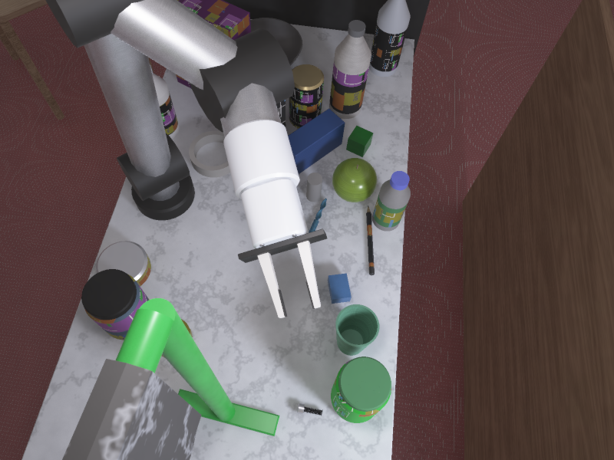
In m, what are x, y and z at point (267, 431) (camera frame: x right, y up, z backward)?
(-0.059, -0.301, -0.753)

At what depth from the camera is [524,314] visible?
3.645 ft

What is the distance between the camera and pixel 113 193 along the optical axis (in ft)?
5.65

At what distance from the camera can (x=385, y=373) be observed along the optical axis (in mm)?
695

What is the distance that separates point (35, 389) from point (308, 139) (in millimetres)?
1094

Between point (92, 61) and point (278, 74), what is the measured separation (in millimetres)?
210

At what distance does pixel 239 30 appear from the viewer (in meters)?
0.89

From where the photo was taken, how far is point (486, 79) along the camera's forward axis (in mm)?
2032

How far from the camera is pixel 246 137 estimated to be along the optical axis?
1.697 ft

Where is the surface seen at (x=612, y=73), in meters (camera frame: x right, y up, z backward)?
(0.536, 0.274, -0.883)

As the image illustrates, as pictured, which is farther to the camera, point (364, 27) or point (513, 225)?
point (513, 225)

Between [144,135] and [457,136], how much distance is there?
56.87 inches

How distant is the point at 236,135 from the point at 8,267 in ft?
4.55

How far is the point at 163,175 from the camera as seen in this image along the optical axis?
33.06 inches

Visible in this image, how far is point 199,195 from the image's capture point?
955 mm

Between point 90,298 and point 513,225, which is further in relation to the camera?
point 513,225
